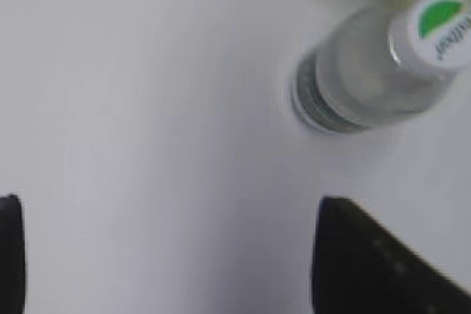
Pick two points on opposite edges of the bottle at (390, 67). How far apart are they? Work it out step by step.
Actual size ≈ 5.4 cm
Opposite edges: (377, 9), (402, 120)
Size in the image = √((402 - 377)² + (120 - 9)²) = 114 px
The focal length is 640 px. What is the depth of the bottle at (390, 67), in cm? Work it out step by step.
Distance = focal length · actual size / size in the image = 640 · 5.4 / 114 = 30.3 cm
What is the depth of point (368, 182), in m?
0.40
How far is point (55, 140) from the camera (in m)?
0.41
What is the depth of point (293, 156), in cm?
40.5
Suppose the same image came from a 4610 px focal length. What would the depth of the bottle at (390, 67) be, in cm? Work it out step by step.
Distance = focal length · actual size / size in the image = 4610 · 5.4 / 114 = 218.4 cm
